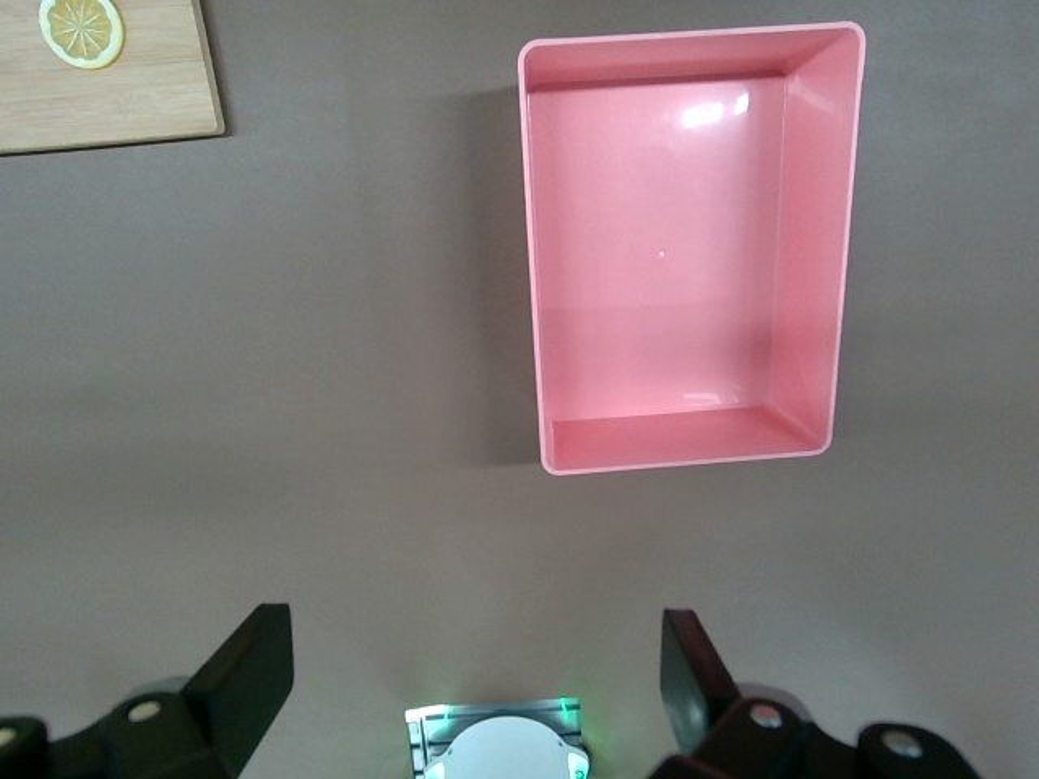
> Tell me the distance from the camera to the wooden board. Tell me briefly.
Roughly 0.502 m.
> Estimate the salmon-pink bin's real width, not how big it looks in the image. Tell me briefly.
My estimate is 0.254 m.
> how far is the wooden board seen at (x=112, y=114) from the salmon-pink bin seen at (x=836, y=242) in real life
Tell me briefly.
Straight line: 0.583 m.
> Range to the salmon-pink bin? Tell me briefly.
It's 0.480 m away.
